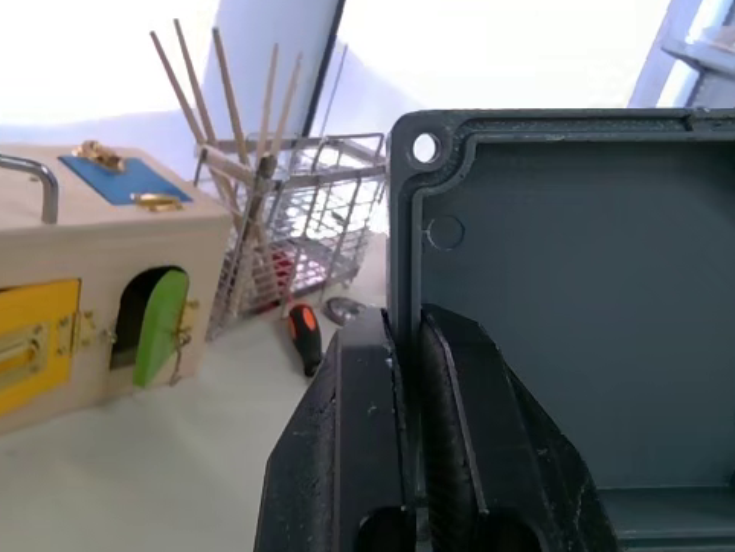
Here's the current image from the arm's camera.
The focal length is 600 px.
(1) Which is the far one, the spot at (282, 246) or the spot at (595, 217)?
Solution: The spot at (282, 246) sits farther back.
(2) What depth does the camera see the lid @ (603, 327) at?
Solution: About 11.4cm.
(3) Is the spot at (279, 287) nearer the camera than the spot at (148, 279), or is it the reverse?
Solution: The nearer one is the spot at (148, 279).
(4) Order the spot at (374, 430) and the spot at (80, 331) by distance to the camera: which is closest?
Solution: the spot at (374, 430)
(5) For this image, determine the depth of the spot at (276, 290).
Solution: That's 53.0cm.
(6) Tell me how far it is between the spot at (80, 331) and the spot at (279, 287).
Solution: Close to 21.2cm.
